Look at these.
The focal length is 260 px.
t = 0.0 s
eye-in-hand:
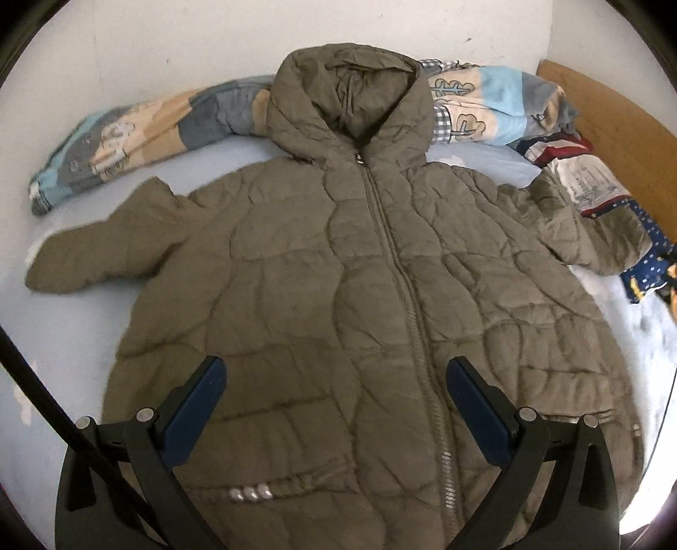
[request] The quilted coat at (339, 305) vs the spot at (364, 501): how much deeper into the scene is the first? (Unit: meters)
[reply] I'd say 0.090 meters.
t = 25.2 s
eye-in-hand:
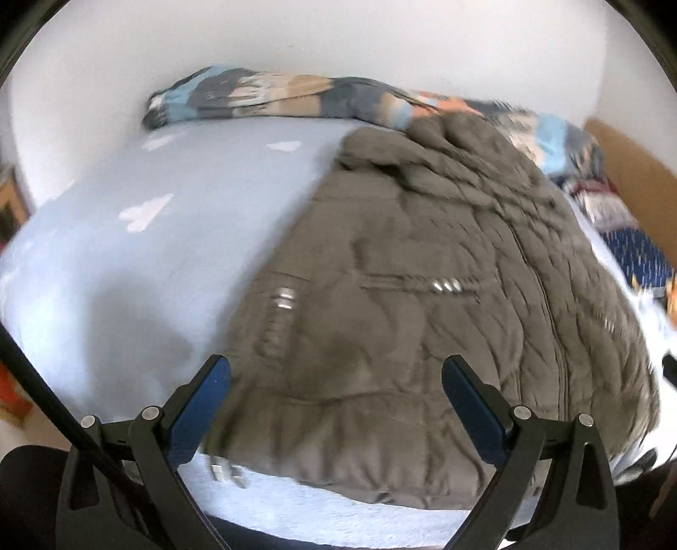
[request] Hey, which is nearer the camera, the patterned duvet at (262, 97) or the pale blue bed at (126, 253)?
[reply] It's the pale blue bed.
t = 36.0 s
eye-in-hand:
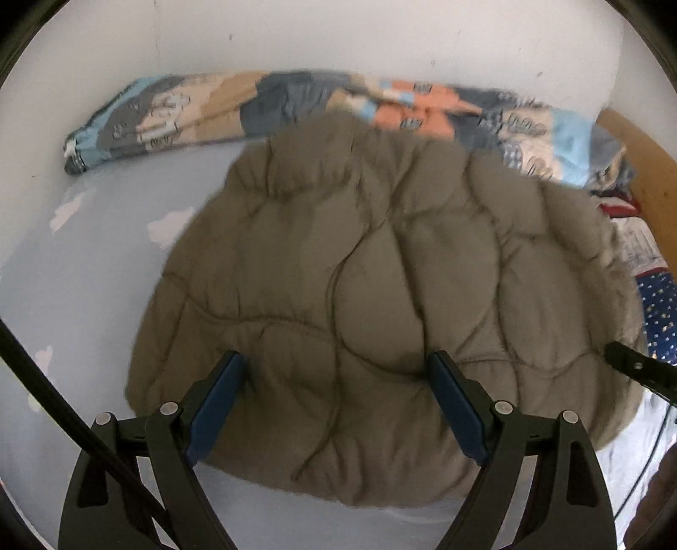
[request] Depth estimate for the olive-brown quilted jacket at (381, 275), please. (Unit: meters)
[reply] Somewhere near 0.138 meters.
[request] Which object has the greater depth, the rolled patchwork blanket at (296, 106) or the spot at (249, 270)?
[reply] It's the rolled patchwork blanket at (296, 106).
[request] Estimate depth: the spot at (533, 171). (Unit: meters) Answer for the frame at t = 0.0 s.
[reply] It's about 0.488 meters away.
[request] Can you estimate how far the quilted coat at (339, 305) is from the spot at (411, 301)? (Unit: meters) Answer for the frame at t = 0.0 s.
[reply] I'd say 0.057 meters.
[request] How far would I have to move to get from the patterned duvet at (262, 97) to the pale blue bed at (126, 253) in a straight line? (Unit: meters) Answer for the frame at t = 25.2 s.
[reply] Straight line: 0.629 meters.
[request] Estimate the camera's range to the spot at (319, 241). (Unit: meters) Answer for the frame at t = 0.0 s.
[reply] About 0.245 meters from the camera.
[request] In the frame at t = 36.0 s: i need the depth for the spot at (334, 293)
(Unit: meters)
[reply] Depth: 0.134 meters.
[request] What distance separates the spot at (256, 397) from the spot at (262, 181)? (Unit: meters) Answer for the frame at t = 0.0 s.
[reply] Looks like 0.279 meters.
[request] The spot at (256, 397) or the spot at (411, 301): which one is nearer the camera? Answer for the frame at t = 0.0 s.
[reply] The nearer one is the spot at (256, 397).
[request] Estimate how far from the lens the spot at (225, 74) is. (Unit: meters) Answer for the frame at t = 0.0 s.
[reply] About 0.660 meters from the camera.
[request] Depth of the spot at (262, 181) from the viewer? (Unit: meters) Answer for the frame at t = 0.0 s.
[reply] Looks like 0.321 meters.
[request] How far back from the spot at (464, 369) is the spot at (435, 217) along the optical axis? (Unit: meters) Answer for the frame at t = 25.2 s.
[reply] About 0.173 meters.
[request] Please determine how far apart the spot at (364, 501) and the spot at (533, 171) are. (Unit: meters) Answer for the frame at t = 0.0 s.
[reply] The distance is about 0.749 meters.
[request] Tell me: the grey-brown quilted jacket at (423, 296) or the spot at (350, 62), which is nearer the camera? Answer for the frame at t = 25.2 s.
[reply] The grey-brown quilted jacket at (423, 296) is the nearer one.
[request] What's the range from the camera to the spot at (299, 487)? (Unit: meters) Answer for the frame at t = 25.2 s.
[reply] The spot at (299, 487) sits about 0.127 meters away.
